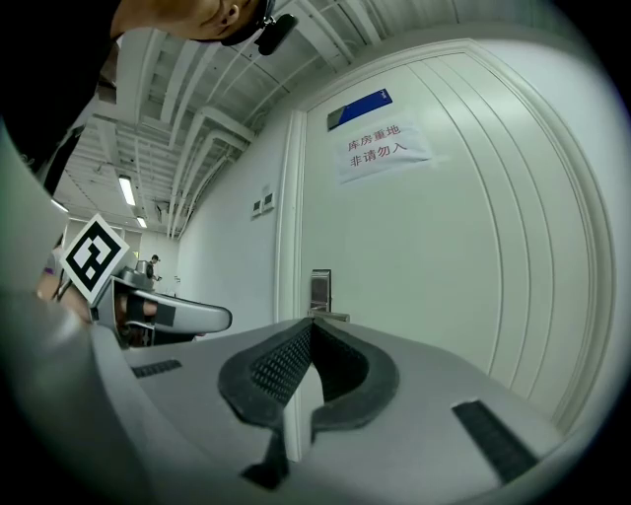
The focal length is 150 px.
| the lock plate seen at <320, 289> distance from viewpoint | 46.1 cm |
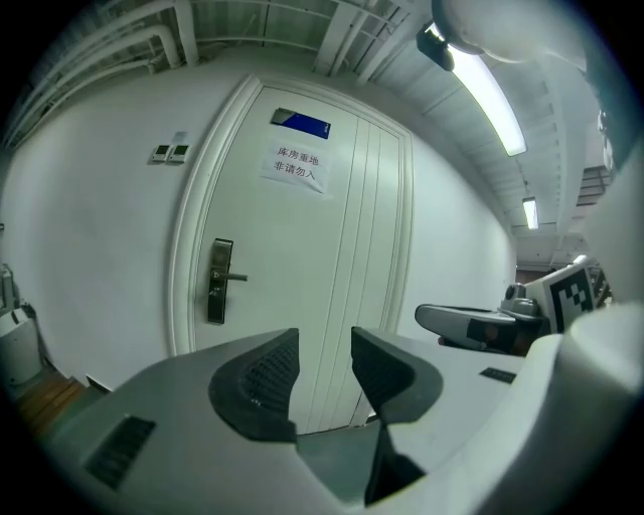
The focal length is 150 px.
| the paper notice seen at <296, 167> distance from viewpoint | 62.0 cm |
